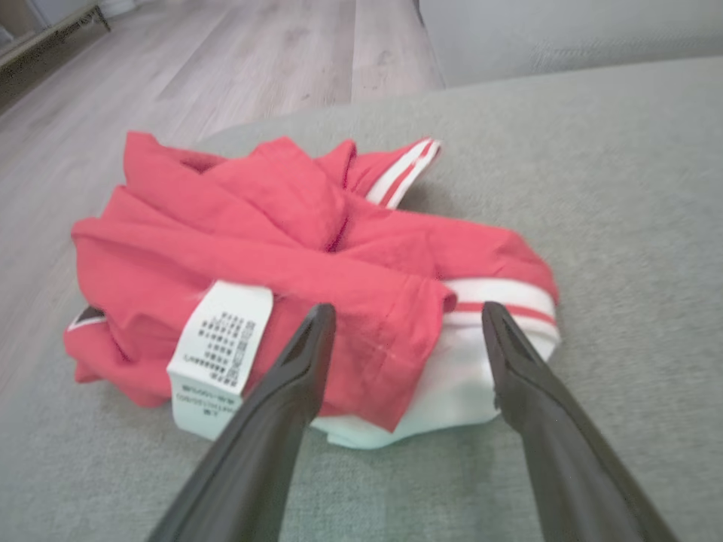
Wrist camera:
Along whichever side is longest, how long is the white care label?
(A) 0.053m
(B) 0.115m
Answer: (A)
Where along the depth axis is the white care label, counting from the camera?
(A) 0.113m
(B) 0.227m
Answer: (A)
